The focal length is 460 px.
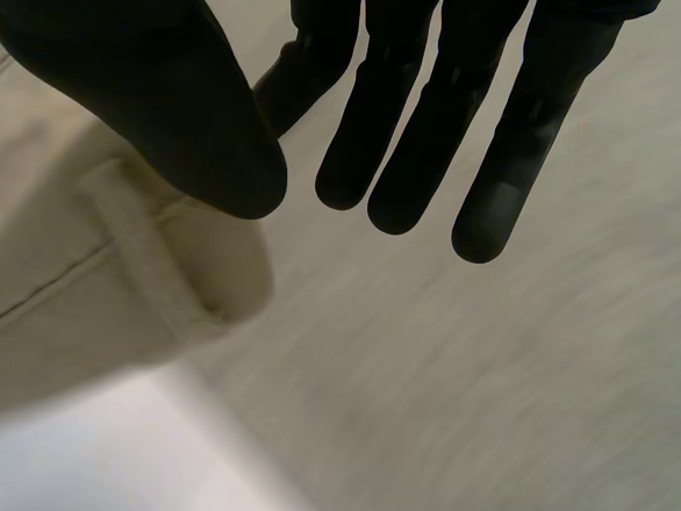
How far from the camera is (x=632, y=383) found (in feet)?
1.93

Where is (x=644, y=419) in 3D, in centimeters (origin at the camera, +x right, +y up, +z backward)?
(39.0, -21.1, -59.0)

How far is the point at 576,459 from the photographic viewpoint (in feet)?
1.99

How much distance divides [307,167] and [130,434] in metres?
0.40

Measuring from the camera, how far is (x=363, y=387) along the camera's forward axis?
0.64m

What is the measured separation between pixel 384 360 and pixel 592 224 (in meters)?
0.32

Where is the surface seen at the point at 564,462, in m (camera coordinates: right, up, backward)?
(0.296, -0.275, -0.609)

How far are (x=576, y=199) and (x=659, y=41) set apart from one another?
0.714 ft

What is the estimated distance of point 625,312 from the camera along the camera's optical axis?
58.2 centimetres

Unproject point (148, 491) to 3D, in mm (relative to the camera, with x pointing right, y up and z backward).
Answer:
(-206, -254, -490)

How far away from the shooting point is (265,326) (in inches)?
25.77

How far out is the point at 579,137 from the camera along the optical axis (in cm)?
57.8

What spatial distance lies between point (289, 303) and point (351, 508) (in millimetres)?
303

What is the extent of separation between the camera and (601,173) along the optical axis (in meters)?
0.58

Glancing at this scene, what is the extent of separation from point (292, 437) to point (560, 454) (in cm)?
36.4

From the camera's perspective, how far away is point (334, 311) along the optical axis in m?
0.64

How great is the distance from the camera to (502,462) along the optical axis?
0.62m

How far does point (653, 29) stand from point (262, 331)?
0.64m
